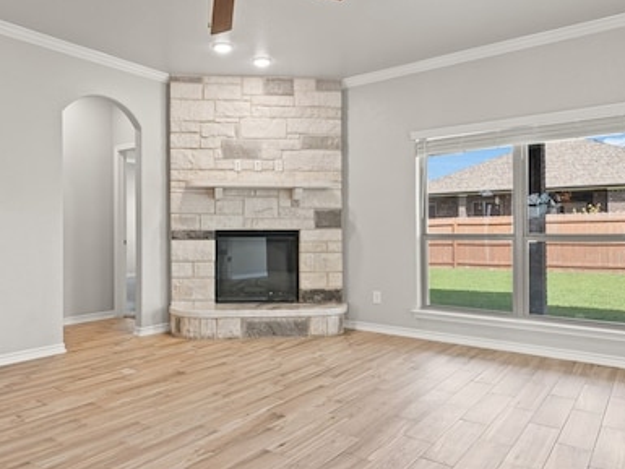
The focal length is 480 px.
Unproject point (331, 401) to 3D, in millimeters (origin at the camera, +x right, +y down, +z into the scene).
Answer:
(104, 1028, 2979)

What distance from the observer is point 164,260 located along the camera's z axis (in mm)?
4945

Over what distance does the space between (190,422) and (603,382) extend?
2.87 metres

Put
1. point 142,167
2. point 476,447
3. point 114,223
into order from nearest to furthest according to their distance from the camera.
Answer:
point 476,447
point 142,167
point 114,223

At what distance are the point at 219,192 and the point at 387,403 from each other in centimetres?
282

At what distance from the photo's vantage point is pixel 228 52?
4.36 metres

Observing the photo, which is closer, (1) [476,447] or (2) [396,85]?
(1) [476,447]

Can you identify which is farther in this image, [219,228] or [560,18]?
[219,228]

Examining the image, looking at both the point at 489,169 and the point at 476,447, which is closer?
the point at 476,447

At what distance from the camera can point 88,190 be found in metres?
5.50

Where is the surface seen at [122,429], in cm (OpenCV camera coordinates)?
(-102, 104, 244)

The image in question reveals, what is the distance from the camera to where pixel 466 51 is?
4.60 m

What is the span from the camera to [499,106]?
4.53 m

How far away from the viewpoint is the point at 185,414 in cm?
267

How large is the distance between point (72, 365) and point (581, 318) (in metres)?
4.18

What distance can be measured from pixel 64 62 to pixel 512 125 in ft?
13.0

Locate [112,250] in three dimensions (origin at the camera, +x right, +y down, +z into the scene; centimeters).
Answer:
(-252, 20, 573)

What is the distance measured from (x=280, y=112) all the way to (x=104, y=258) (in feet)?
9.13

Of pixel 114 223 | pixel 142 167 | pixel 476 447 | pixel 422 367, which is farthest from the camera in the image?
pixel 114 223

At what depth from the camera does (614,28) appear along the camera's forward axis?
13.3 feet

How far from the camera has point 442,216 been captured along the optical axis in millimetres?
4978

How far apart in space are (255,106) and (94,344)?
2.92m

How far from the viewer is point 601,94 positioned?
13.5ft
